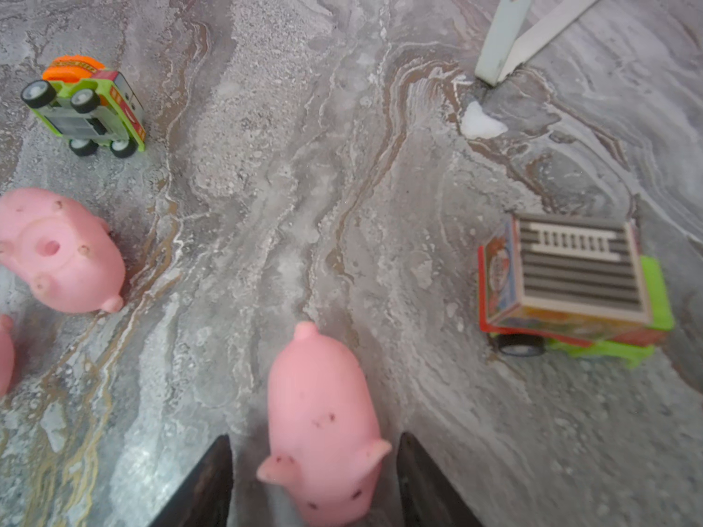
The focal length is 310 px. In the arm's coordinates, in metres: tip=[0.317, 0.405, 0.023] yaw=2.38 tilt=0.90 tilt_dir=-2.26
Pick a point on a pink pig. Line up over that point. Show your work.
Pink pig: at (317, 384)
Going straight down, the gripper lands at: (312, 454)
Error right in the image ≈ 0.003 m
Error up in the image ≈ 0.017 m
Image right, in the arm's axes = (cos(yaw), sin(yaw)) = (cos(2.38), sin(2.38)) = (-0.724, 0.690)
Image up, in the arm's axes = (-sin(yaw), cos(yaw)) = (-0.690, -0.724)
Move = error right · image right + error up · image up = 0.003 · (-0.724, 0.690) + 0.017 · (-0.690, -0.724) = (-0.014, -0.010) m
New position = tip + move = (0.317, 0.405) + (-0.014, -0.010) = (0.303, 0.395) m
Length of the move = √((-0.014)² + (-0.010)²) = 0.017 m
Lined up already (within 0.02 m)? 0.017 < 0.02, so yes
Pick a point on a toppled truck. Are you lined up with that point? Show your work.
Toppled truck: at (87, 108)
Going straight down, the gripper lands at: (312, 454)
Error right in the image ≈ -0.093 m
Error up in the image ≈ 0.120 m
Image right, in the arm's axes = (cos(yaw), sin(yaw)) = (cos(2.38), sin(2.38)) = (-0.724, 0.690)
Image up, in the arm's axes = (-sin(yaw), cos(yaw)) = (-0.690, -0.724)
Move = error right · image right + error up · image up = -0.093 · (-0.724, 0.690) + 0.120 · (-0.690, -0.724) = (-0.015, -0.151) m
New position = tip + move = (0.317, 0.405) + (-0.015, -0.151) = (0.302, 0.254) m
Length of the move = √((-0.015)² + (-0.151)²) = 0.152 m
Lined up (within 0.02 m)? 0.152 ≥ 0.02, so no
